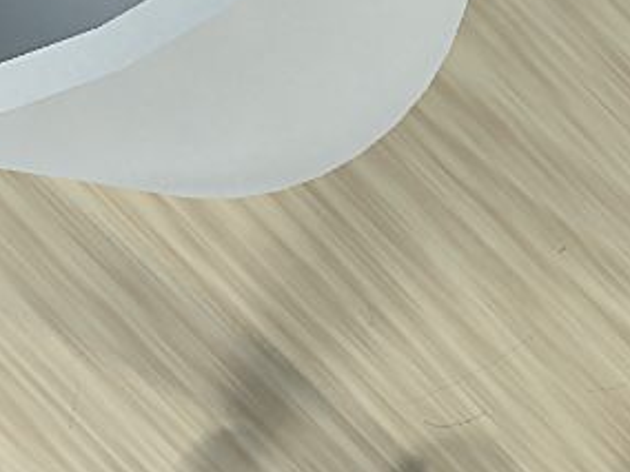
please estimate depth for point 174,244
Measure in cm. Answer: 14.9cm.
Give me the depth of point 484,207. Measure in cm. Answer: 14.1cm.
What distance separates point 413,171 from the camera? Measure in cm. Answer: 14.3cm.
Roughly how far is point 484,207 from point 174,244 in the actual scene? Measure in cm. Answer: 5.4cm.
